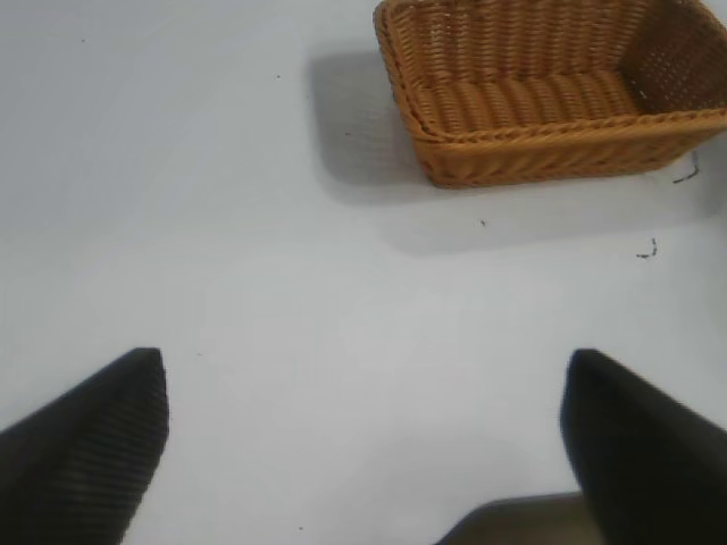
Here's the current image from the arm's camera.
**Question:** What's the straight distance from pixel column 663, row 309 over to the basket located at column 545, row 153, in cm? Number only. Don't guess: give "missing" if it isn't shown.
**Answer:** 12.7

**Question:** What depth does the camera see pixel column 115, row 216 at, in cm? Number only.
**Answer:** 42.1

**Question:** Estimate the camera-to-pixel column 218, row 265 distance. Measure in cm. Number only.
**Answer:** 39.8

